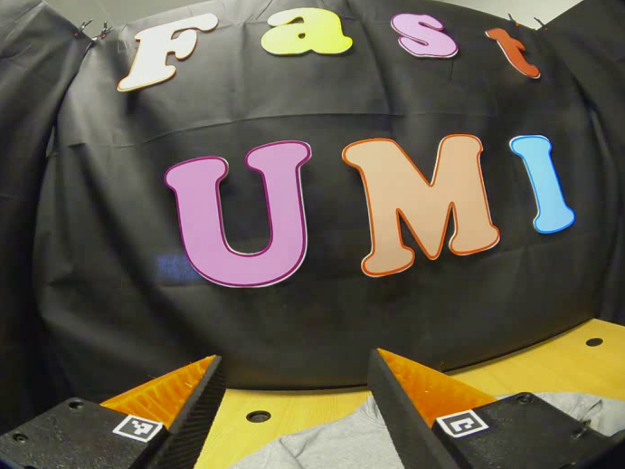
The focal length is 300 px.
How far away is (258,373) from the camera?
0.60 m

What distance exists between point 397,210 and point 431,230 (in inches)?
3.54

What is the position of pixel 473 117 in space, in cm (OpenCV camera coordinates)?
(41.0, -32.8, 59.2)

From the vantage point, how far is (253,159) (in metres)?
0.56

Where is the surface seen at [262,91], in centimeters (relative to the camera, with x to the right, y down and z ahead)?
(-11.3, -38.2, 60.2)

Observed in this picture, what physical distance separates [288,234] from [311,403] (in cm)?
42.9

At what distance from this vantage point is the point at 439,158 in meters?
0.58

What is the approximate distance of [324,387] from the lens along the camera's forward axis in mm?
598

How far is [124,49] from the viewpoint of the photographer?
589mm

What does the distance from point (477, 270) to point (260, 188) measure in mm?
524

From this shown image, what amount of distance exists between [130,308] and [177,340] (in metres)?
0.14

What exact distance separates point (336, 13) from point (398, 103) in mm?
423

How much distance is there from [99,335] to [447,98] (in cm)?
108.7

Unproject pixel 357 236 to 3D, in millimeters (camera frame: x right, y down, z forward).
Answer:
(91, 5, 576)

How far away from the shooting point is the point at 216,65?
60.7 cm

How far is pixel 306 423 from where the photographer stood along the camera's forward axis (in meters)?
0.47

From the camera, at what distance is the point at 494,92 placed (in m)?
0.59

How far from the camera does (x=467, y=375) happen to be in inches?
20.97
